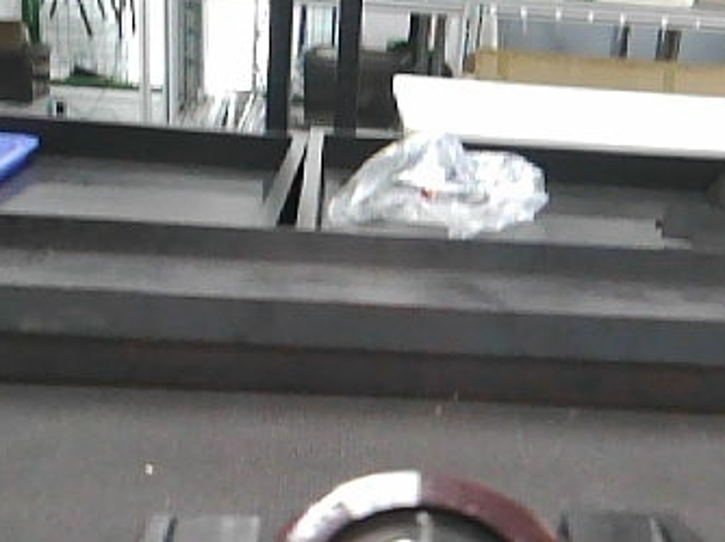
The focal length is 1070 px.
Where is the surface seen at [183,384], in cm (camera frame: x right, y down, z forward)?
(-13.1, 8.4, 78.7)

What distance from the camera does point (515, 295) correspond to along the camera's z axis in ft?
3.414

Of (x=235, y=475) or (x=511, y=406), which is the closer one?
(x=235, y=475)

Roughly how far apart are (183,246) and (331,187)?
1.837ft

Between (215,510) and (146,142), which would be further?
(146,142)

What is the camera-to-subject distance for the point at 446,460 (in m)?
0.717

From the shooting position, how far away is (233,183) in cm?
165.1

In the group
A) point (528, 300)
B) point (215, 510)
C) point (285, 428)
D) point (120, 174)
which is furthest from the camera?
point (120, 174)

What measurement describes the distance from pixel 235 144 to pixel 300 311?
977 mm

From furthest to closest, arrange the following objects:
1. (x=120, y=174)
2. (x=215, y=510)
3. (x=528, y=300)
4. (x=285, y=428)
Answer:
(x=120, y=174)
(x=528, y=300)
(x=285, y=428)
(x=215, y=510)

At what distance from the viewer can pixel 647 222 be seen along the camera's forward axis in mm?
1588

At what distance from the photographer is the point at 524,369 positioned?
790 mm

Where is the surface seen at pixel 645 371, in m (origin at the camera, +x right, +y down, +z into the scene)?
(0.212, 0.076, 0.793)

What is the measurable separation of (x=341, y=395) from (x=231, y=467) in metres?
0.127

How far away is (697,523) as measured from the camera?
0.662 meters

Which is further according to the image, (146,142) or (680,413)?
(146,142)

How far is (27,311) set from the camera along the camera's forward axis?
0.763 meters

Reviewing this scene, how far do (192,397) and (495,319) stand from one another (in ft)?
0.749

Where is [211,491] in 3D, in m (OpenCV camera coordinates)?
(-0.094, 0.137, 0.667)

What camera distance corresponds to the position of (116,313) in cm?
76.6

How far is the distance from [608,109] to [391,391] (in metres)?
1.555

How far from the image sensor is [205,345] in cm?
77.7

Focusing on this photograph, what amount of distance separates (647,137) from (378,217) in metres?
0.769
